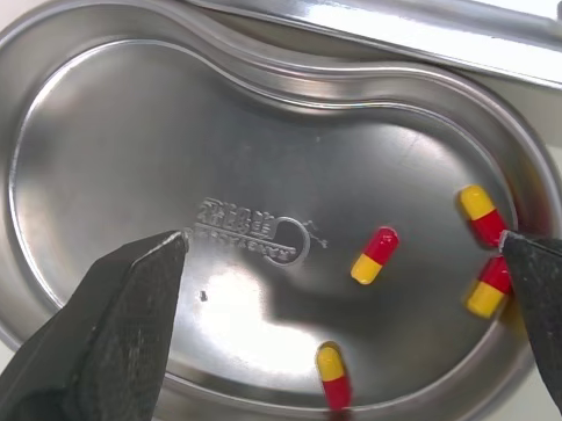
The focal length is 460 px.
Say the depth of the shiny steel kidney dish at pixel column 95, row 132. Round it. Tell me briefly. Its depth is about 0.16 m.
how far between the shiny steel kidney dish at pixel column 95, row 132 and point column 322, row 140
Round it. Tell me briefly. 0.08 m or so.
How far does point column 322, row 140 lie from the point of view of this shot? Round it. Tell me briefly. Roughly 0.14 m.
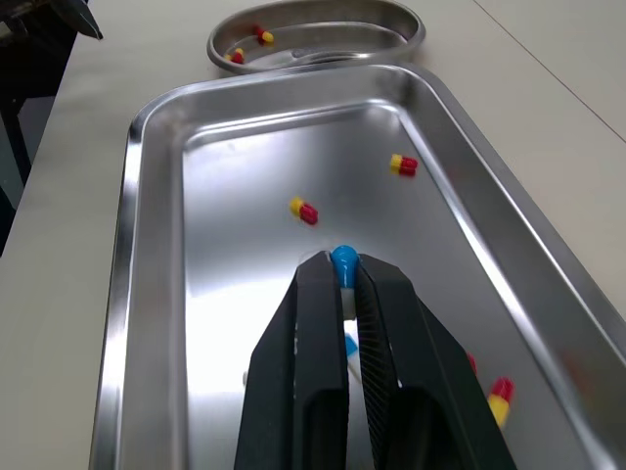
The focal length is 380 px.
Say the depth of the blue-white capsule at pixel column 343, row 259. Round it. Tell me briefly. Its depth is about 0.10 m.
how far between point column 202, row 129 and the blue-white capsule at pixel column 343, row 259
Round it. Tell me briefly. 0.22 m or so.
How far does point column 216, row 147 lie from the point of view of this shot? Round it. Tell me briefly. Roughly 0.27 m.
